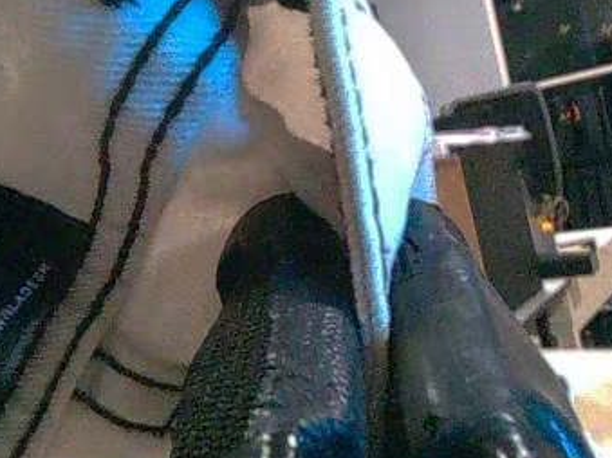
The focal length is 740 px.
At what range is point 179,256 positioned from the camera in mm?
105

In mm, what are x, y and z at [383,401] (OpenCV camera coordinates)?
(7, 15, 66)

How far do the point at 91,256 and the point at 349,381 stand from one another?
0.190 feet

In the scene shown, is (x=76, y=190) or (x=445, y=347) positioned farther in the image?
(x=76, y=190)

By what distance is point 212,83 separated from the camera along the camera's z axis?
0.095 m

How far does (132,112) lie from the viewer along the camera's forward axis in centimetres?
9.7

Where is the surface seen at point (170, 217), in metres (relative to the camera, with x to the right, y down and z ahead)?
(-0.019, -0.002, 0.103)

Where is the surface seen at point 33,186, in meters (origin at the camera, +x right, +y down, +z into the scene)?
(-0.039, -0.006, 0.105)

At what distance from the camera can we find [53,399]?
0.370 feet

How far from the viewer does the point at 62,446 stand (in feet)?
0.377

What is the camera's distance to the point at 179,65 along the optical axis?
0.311 ft

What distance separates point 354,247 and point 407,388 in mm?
13

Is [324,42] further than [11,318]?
No

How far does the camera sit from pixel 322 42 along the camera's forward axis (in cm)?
6.6

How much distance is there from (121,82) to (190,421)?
0.050 metres

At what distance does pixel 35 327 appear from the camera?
11.0 centimetres

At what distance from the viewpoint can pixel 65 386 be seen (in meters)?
0.113
